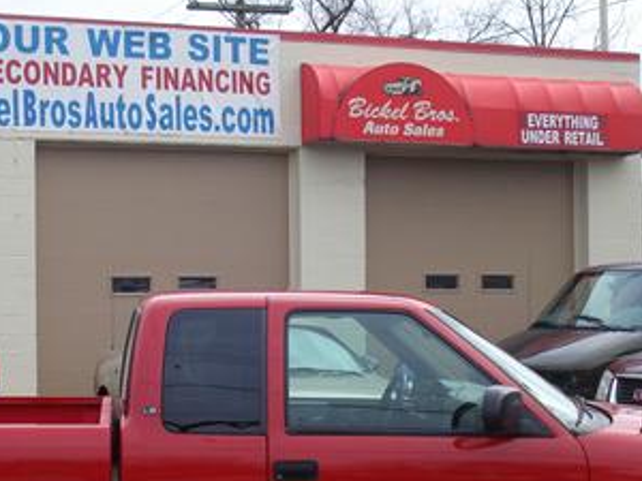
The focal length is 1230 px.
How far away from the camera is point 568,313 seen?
43.2 feet

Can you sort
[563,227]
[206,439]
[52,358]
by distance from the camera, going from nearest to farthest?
[206,439], [52,358], [563,227]

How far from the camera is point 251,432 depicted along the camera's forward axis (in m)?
4.93

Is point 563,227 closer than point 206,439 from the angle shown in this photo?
No

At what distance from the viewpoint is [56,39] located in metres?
14.7

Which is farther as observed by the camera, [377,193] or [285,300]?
[377,193]

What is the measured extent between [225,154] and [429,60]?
3016 millimetres

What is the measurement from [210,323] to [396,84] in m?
10.9

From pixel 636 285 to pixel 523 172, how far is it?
5219mm

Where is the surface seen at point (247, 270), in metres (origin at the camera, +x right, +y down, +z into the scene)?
(-0.96, 0.39, 16.05)

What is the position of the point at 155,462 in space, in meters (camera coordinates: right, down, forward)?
(-0.65, 0.88, 4.80)

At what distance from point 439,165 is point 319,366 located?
39.7 feet

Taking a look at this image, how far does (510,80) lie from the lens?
16737 mm

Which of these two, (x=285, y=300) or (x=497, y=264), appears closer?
(x=285, y=300)

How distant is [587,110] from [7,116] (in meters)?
7.65

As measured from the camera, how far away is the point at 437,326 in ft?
17.3

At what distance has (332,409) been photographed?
5.07 meters

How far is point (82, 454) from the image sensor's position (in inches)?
186

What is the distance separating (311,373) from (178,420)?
2.00 ft

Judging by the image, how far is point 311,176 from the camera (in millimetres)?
16021

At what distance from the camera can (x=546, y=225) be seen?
17.7m

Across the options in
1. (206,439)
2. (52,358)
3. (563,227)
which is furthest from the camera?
(563,227)

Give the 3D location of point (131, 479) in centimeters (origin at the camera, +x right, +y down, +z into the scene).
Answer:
(-74, 94, 476)
